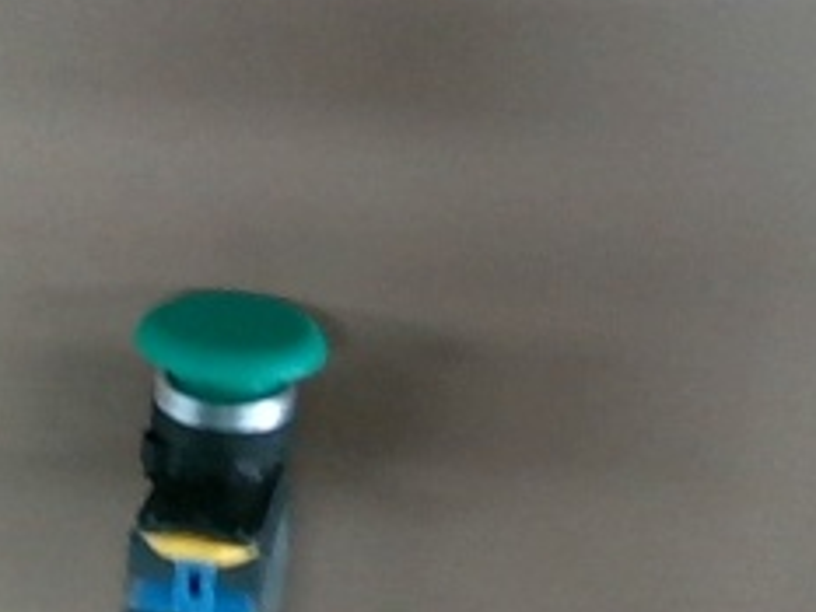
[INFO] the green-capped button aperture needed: 1.5 inches.
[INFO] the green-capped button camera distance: 10.5 inches.
